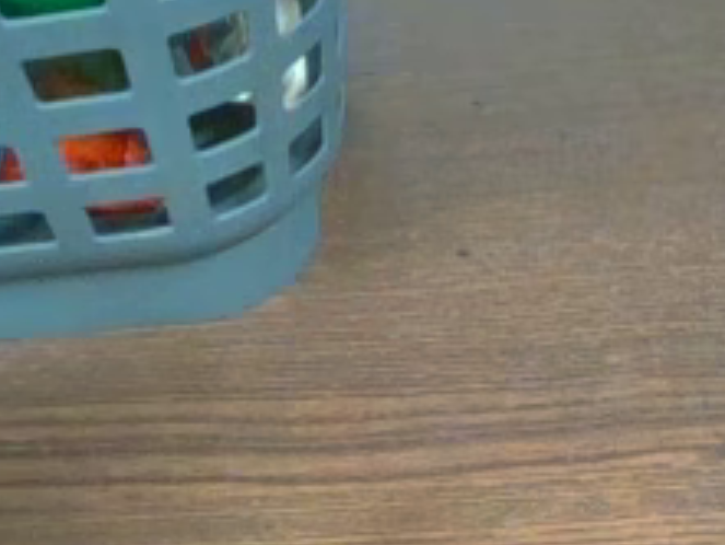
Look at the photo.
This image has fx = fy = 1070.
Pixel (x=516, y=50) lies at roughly 41 centimeters from the camera.
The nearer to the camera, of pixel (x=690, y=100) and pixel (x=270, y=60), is pixel (x=270, y=60).
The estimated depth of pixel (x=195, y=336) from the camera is 32 centimeters.
